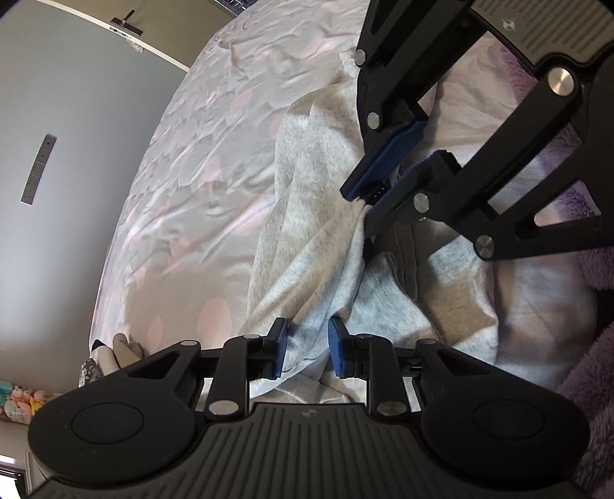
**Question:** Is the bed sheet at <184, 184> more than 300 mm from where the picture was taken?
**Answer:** yes

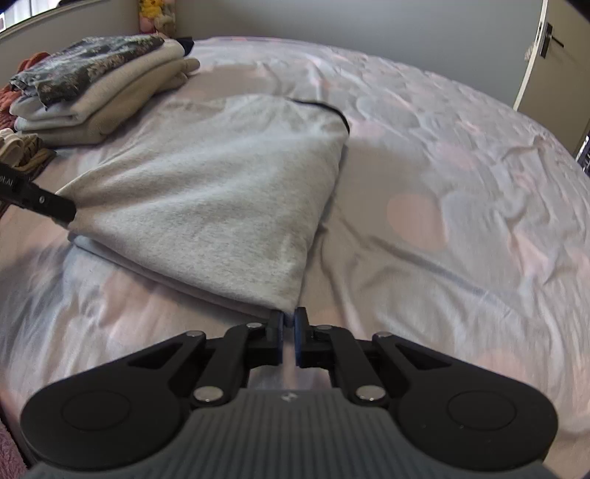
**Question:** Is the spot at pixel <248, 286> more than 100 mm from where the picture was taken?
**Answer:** yes

